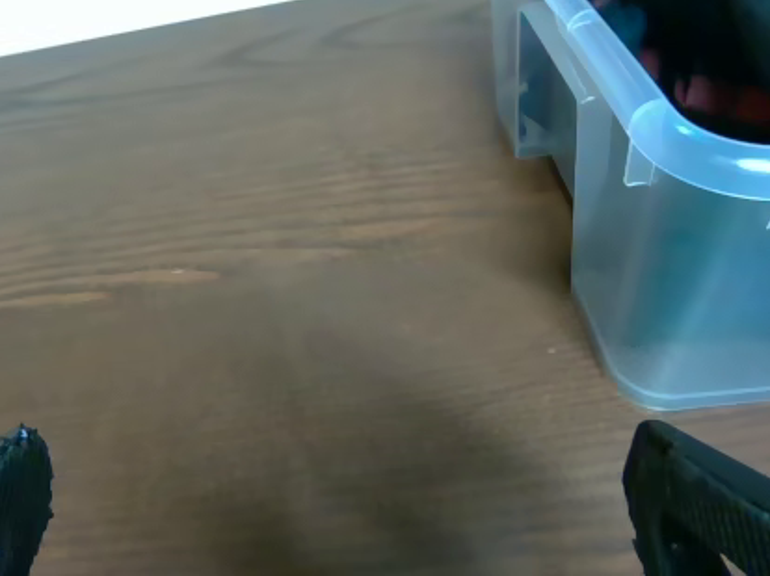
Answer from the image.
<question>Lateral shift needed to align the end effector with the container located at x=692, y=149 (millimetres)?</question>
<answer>right by 90 millimeters</answer>
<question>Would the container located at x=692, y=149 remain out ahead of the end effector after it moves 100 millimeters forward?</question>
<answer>nope</answer>
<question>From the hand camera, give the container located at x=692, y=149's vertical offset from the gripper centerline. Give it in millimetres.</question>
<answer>up by 29 millimeters</answer>
